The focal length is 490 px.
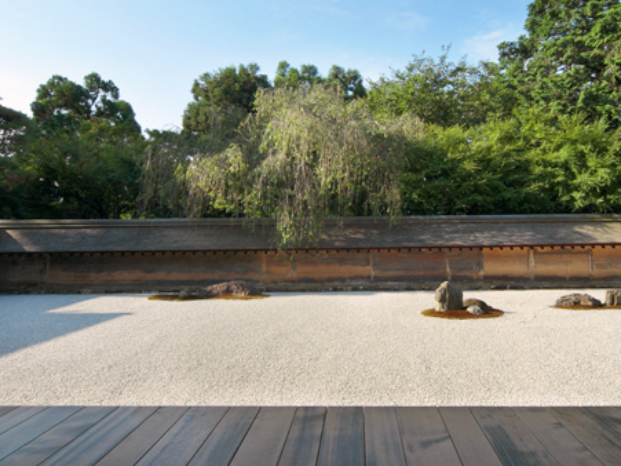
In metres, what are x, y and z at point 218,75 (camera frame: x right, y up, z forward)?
(-5.19, 9.30, 29.86)

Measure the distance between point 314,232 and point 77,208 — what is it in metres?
9.78

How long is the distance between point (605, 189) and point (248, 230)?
903 centimetres

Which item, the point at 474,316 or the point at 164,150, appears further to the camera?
the point at 164,150

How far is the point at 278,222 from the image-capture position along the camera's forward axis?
1089 cm

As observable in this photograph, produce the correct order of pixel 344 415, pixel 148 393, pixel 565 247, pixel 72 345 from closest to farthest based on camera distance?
1. pixel 344 415
2. pixel 148 393
3. pixel 72 345
4. pixel 565 247

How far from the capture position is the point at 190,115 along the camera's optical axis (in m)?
27.9

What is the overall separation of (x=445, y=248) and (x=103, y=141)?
14.9 meters

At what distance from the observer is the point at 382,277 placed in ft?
37.6

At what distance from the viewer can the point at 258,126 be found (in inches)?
460

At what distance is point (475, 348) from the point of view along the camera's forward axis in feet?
17.8

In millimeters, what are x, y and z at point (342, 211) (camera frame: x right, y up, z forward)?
(799, 501, 11400)

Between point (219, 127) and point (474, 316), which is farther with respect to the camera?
point (219, 127)

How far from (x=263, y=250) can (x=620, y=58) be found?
1143 cm

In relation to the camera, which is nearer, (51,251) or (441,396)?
(441,396)

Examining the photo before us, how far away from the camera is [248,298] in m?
10.6

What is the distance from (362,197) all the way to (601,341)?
7.26 m

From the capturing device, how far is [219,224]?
41.0ft

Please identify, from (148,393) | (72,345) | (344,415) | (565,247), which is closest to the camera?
(344,415)

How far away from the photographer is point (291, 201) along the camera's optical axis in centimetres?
1090

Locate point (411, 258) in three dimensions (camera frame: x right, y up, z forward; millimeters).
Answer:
(2406, -590, 11347)

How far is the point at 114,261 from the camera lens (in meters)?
12.4

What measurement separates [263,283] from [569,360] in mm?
8071
